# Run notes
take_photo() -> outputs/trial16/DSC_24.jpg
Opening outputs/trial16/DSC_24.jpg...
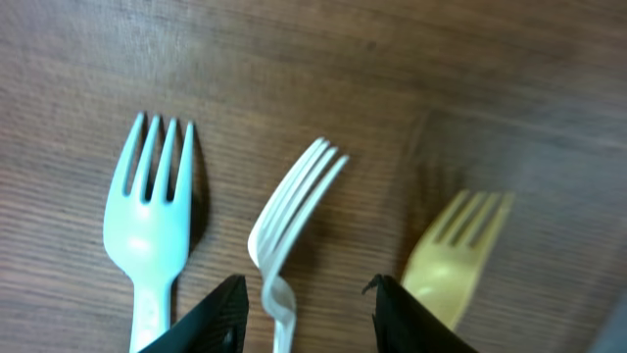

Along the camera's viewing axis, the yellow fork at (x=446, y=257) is 4.2 in out.
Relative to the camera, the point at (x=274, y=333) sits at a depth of 4.8 in.
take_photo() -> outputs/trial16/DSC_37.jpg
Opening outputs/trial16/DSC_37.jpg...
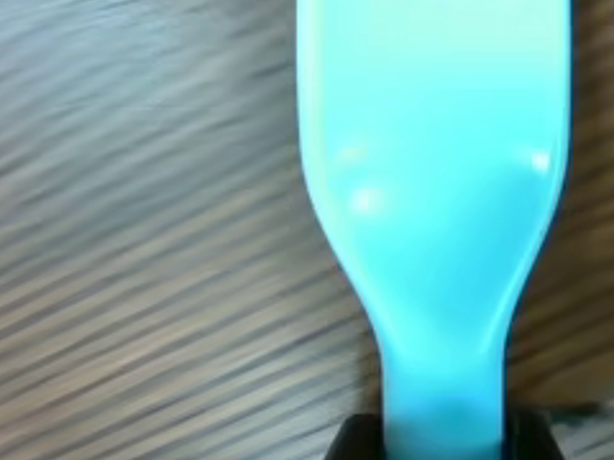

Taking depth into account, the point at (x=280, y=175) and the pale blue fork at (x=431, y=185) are 0.7 in apart.
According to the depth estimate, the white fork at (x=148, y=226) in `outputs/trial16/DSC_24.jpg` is 3.7 in from the camera.
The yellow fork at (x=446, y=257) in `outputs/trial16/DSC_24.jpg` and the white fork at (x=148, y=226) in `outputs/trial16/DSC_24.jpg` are 3.7 in apart.
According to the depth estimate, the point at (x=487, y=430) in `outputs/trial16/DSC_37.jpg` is 3.4 in from the camera.
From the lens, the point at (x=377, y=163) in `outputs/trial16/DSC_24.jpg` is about 4.0 in away.
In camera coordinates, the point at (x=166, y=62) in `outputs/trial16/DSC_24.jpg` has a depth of 3.6 in.
